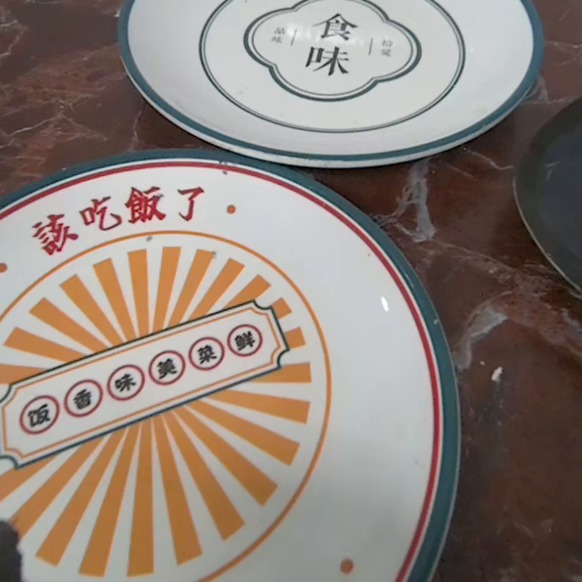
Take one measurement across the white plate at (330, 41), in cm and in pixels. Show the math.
True span ≈ 19.5 cm
Edge pixels: (120, 41), (542, 41)
Apparent span = 542 − 120 = 422 px
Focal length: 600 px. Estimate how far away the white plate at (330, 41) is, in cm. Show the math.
Distance from the camera = focal length × true span ÷ apparent span = 600 × 19.5 ÷ 422 = 27.7 cm
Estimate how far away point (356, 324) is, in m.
0.19
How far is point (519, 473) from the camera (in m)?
0.17
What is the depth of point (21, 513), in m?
0.16
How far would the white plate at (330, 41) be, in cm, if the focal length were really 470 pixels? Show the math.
Distance from the camera = focal length × true span ÷ apparent span = 470 × 19.5 ÷ 422 = 21.7 cm
